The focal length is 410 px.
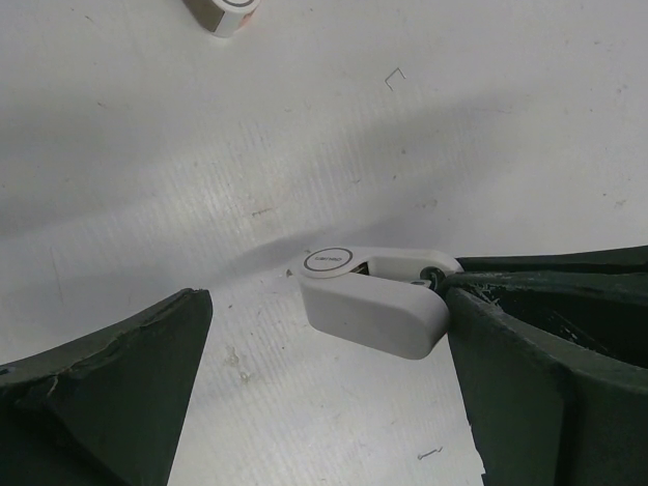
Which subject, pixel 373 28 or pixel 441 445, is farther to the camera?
pixel 441 445

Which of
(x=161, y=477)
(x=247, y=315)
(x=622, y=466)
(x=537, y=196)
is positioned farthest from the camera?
(x=537, y=196)

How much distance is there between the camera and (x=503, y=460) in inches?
3.88

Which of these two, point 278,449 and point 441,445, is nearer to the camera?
point 278,449

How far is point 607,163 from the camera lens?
333mm

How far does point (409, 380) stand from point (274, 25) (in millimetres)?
223

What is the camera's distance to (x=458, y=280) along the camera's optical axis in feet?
0.488

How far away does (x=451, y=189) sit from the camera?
0.866 feet

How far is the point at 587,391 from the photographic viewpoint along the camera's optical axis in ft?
0.220

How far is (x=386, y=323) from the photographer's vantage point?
0.470ft

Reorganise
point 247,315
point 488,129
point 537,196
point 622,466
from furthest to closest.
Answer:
1. point 537,196
2. point 488,129
3. point 247,315
4. point 622,466

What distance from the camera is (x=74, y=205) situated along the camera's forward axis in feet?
0.571

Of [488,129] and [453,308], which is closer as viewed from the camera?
[453,308]

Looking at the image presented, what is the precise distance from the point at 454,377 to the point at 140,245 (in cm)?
22.0

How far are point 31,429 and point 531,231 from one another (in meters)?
0.313

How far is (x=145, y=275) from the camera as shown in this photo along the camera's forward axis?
0.620 ft

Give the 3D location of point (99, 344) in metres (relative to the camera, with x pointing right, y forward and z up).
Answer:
(-0.051, 0.091, -0.023)

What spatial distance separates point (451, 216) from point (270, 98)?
137 mm

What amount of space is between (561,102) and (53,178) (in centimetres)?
33.0

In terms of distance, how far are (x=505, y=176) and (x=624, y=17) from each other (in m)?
0.181

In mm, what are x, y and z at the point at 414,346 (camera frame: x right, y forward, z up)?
(31, 139, -36)

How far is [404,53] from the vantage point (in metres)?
0.239

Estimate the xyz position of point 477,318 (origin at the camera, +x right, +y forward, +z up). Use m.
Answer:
(0.044, 0.117, -0.022)
